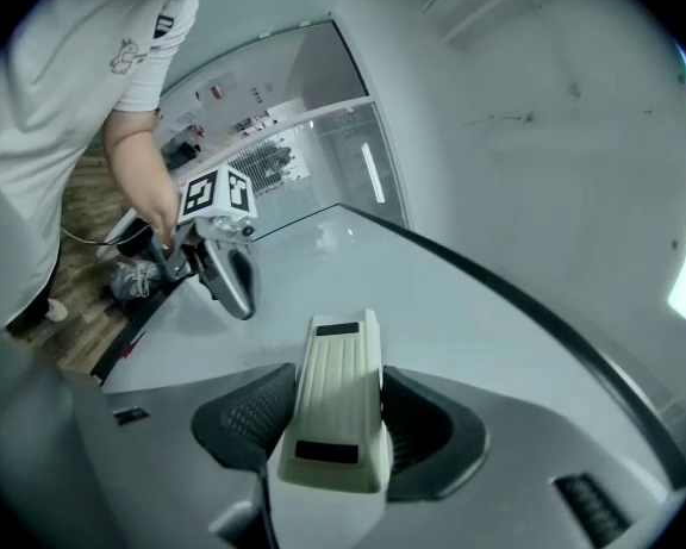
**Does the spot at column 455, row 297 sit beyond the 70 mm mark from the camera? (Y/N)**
Y

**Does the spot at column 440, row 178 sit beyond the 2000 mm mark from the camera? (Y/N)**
N

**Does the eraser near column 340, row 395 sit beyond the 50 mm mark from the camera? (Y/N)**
Y

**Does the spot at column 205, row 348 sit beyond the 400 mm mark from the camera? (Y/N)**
N

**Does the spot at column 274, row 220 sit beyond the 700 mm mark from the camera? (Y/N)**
Y

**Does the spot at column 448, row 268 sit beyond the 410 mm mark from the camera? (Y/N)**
N

